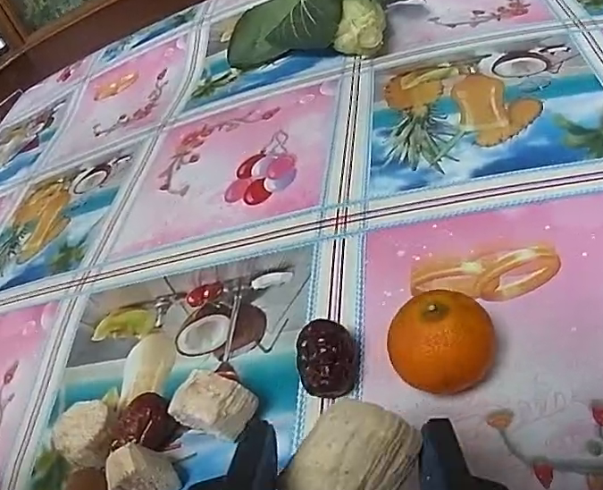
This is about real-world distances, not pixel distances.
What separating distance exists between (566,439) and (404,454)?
5.5 centimetres

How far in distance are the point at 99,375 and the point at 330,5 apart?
0.255 m

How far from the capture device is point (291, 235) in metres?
0.239

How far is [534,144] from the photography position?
0.739ft

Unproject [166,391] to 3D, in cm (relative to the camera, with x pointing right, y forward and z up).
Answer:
(-5.3, 20.4, -5.6)

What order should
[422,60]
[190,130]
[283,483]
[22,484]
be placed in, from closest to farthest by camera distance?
[283,483] → [22,484] → [422,60] → [190,130]

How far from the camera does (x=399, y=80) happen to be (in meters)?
0.307

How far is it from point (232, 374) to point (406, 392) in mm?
66

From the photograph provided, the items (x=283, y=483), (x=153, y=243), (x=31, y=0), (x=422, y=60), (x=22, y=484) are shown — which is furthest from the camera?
(x=31, y=0)

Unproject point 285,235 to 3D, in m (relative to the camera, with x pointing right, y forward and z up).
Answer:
(-0.007, 0.240, 0.004)

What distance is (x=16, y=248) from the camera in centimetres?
35.0

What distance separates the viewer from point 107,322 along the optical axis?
0.809 feet

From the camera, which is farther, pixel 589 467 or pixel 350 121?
pixel 350 121

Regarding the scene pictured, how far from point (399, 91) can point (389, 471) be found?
0.232 metres

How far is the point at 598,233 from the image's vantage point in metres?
0.178

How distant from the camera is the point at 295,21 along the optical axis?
356 millimetres

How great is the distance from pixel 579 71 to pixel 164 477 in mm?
269

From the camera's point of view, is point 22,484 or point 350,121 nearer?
point 22,484

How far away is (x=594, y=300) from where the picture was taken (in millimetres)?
161

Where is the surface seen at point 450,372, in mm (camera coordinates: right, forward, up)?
(42, 148, -36)

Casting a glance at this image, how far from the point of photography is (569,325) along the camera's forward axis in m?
0.158

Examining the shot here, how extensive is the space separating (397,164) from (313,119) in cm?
7.7

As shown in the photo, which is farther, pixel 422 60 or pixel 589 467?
pixel 422 60
